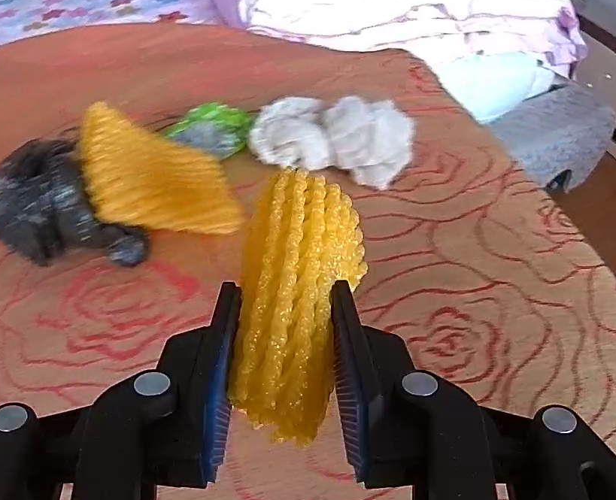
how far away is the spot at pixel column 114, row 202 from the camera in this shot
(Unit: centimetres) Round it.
17 cm
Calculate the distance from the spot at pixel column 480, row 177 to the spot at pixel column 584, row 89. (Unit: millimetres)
1054 mm
